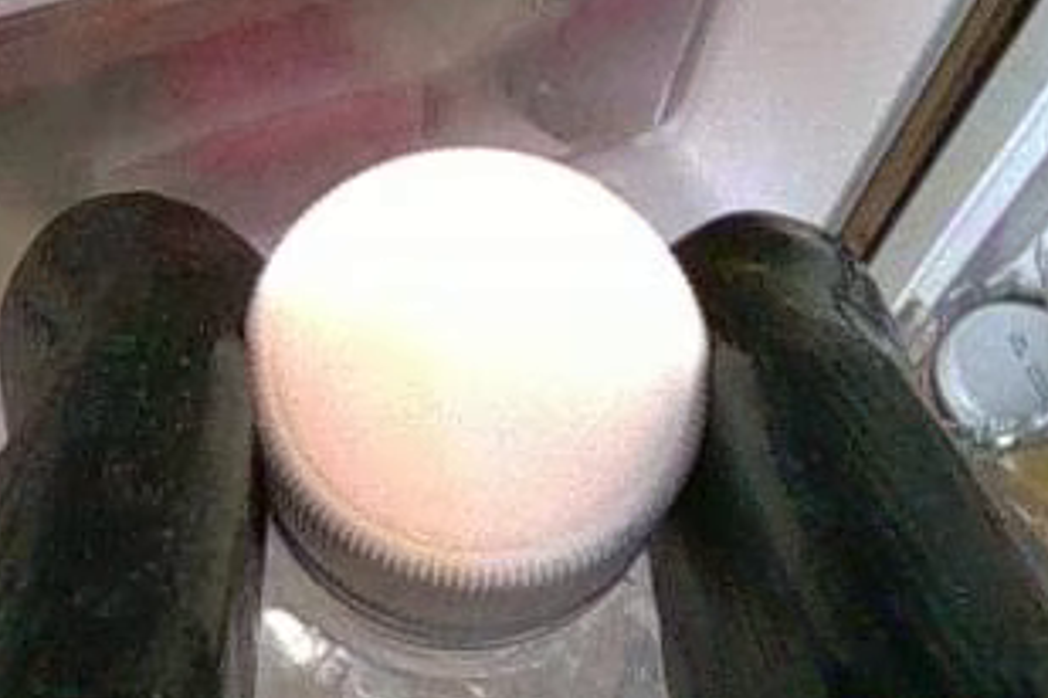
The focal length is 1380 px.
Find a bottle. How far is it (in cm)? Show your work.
Location: (462, 516)
Edge pixels: (276, 508), (663, 508)
Size in pixels = 663 − 276 = 387 px
Physical size ≈ 2.2 cm
Distance = focal length × physical size / size in pixels = 1380 × 2.2 / 387 = 7.8 cm
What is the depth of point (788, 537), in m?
0.067
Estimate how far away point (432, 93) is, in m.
0.716
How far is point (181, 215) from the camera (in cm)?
9.2
